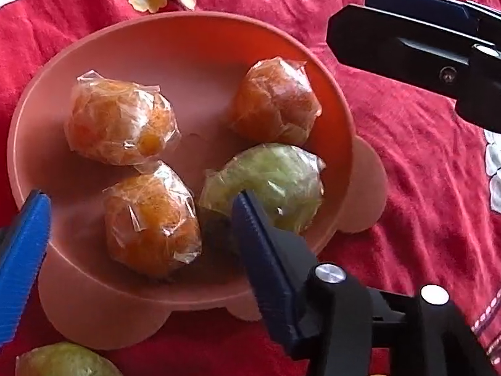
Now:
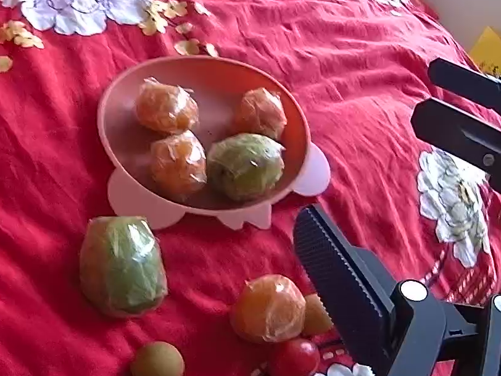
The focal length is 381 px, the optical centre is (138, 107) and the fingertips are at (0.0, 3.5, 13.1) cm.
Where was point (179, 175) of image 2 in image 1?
[152, 254]
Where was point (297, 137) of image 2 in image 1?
[336, 131]
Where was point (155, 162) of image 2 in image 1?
[110, 231]
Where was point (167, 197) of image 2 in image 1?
[137, 288]
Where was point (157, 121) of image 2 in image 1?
[105, 154]
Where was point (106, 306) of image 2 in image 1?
out of view
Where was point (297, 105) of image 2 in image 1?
[327, 72]
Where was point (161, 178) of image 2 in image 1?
[123, 258]
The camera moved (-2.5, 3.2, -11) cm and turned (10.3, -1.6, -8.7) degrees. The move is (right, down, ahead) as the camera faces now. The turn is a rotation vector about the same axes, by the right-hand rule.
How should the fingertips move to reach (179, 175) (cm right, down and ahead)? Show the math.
Match in image 1: (152, 254)
Lens distortion: small
With the camera's turn undone = (152, 254) rotated by (-10.3, 1.6, 8.7) degrees = (134, 341)
Disparity in y = 341 - 175 = 166 px
Pixels from centre = 341 - 107 = 234 px
Depth = (focal length * move down - pixels from centre * move ahead) / disparity = (381 * 3.2 - 234 * (-11)) / 166 = (1219.2 - (-2574)) / 166 = 3793.2 / 166 = 22.9 cm
Right of the camera = (x - centre x) * depth / focal length = (179 - 138) * 22.9 / 381 = 2.5 cm
Down from the camera = (y - centre y) * depth / focal length = (175 - 107) * 22.9 / 381 = 4.1 cm
Offset = (right, down, depth) - fingertips = (2.5, 4.1, 22.9) - (0.0, 3.5, 13.1) = (2.5, 0.6, 9.8) cm
Between the fingers? no
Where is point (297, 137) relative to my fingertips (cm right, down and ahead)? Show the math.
Match in image 1: (336, 131)
Lens distortion: noticeable, but triangulation still works here
With the camera's turn undone = (336, 131) rotated by (-10.3, 1.6, 8.7) degrees = (346, 235)
Disparity in y = 235 - 137 = 98 px
Pixels from centre = 235 - 107 = 128 px
Depth = (focal length * move down - pixels from centre * move ahead) / disparity = (381 * 3.2 - 128 * (-11)) / 98 = (1219.2 - (-1408)) / 98 = 2627.2 / 98 = 26.8 cm
Right of the camera ≈ 11.9 cm
Down from the camera ≈ 2.3 cm
Offset = (right, down, depth) - fingertips = (11.9, 2.3, 26.8) - (0.0, 3.5, 13.1) = (11.9, -1.2, 13.7) cm
Between the fingers? no
